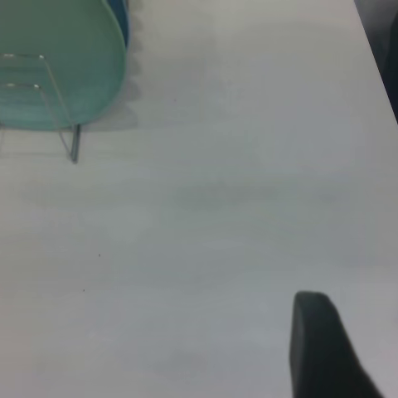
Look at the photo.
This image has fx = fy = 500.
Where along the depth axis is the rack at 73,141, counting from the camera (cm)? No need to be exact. 53 centimetres
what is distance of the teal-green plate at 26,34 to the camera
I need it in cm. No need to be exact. 46 centimetres
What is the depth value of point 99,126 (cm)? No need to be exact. 54 centimetres
